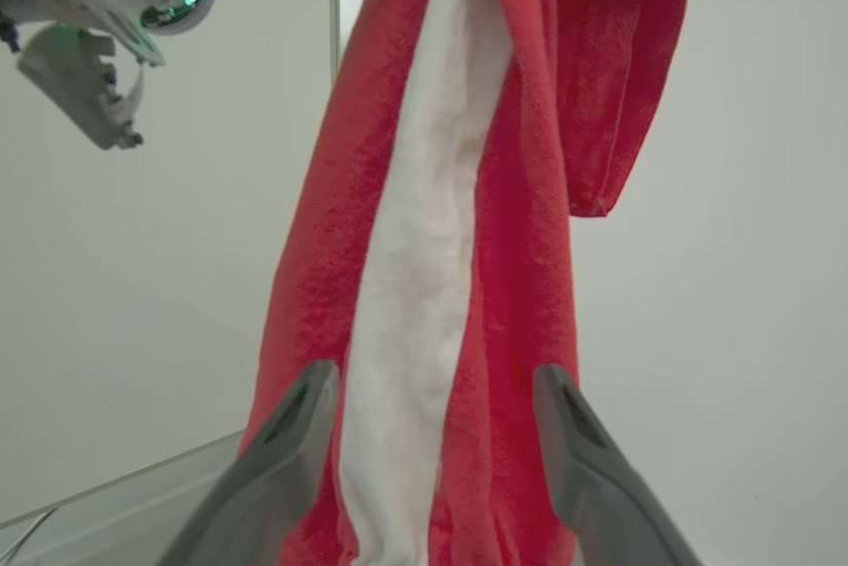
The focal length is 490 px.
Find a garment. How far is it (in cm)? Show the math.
Position in the image: (495, 98)
Edges: (282, 258), (573, 318)
Apparent size = sqrt((573 - 282)^2 + (318 - 258)^2) = 297 px
Real size ≈ 7.7 cm
Distance from the camera = focal length * real size / apparent size = 490 * 7.7 / 297 = 12.7 cm
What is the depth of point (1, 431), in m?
0.574
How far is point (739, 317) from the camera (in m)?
0.559
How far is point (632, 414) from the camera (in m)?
0.698
